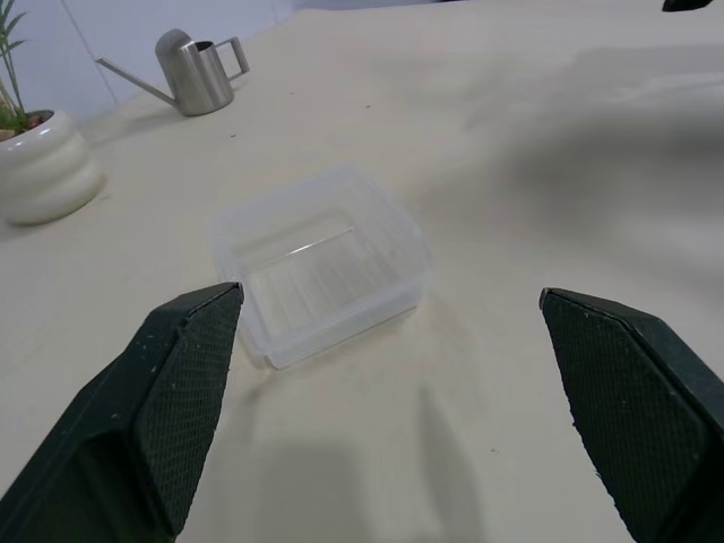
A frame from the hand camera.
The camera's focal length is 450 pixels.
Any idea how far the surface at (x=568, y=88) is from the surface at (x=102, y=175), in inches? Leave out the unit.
18.4
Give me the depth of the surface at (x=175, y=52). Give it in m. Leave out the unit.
0.497
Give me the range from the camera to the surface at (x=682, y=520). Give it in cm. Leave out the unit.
6.1
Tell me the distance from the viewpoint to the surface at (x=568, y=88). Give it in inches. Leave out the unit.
16.5
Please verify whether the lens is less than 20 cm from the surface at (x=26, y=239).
No
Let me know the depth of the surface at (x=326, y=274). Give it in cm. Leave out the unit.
29.4
